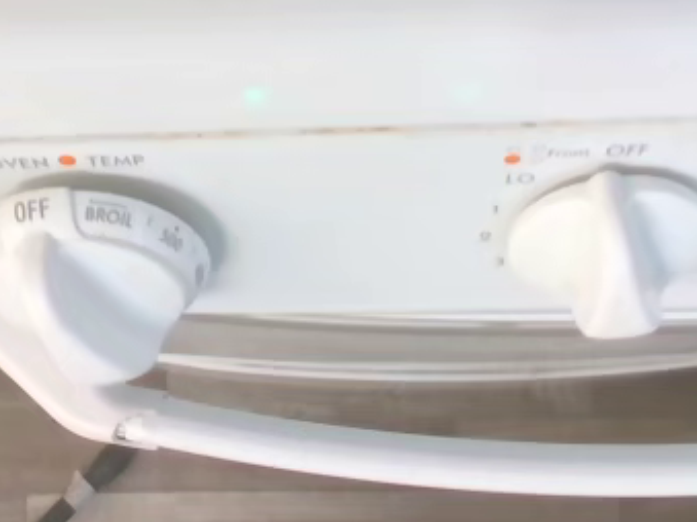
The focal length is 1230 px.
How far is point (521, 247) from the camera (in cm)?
31.2
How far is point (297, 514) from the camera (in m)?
1.255
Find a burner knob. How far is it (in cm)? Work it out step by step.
Pixel: (613, 253)
Endpoints: (563, 303), (657, 174)
Span in the image = √((657 − 563)² + (303 − 174)²) = 160 px
Actual span ≈ 4.1 cm
Depth = focal length × actual span / span in the image = 1230 × 4.1 / 160 = 31.5 cm
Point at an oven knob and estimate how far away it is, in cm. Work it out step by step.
Pixel: (85, 276)
Endpoints: (33, 331), (140, 200)
Span in the image = √((140 − 33)² + (331 − 200)²) = 169 px
Actual span ≈ 4.1 cm
Depth = focal length × actual span / span in the image = 1230 × 4.1 / 169 = 29.8 cm
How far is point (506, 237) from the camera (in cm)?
31.9
